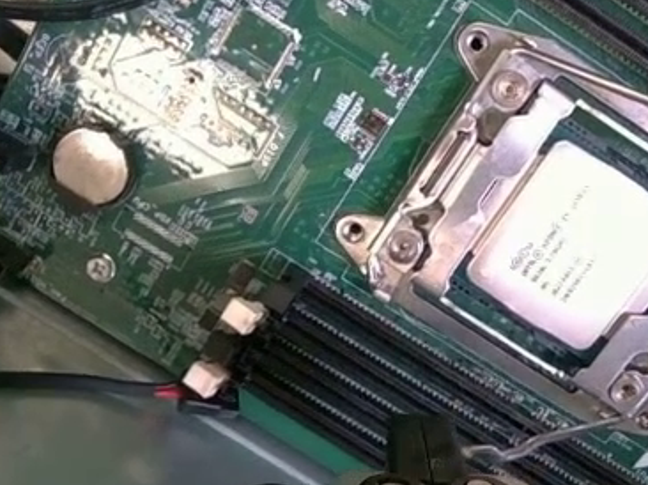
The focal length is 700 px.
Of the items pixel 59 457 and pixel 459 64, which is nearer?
pixel 459 64

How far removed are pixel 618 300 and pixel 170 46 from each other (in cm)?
12.8

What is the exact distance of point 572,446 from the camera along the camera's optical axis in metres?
0.182

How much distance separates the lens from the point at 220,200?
185mm

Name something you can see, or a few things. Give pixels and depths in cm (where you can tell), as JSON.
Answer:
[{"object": "thin wire lever", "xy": [535, 439]}, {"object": "cpu", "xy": [579, 248], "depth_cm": 16.7}, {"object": "green motherboard", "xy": [245, 48], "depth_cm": 17.5}, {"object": "coin battery", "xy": [92, 163], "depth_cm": 18.2}]

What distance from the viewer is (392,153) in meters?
0.176

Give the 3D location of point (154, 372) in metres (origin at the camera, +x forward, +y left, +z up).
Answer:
(0.196, 0.047, -0.036)

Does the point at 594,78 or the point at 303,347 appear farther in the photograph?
the point at 303,347

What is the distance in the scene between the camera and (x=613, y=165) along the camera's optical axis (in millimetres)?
166

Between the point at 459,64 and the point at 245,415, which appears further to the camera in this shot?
the point at 245,415

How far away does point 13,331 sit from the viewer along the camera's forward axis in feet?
0.631

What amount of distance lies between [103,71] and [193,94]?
0.024m

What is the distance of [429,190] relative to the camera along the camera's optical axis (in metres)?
0.170

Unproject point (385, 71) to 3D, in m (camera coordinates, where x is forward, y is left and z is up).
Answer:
(0.171, -0.015, 0.042)

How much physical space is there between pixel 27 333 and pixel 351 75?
0.363 ft

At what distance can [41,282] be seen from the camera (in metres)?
0.198

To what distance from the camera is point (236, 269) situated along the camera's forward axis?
0.616 feet

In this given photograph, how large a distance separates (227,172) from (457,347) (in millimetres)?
76
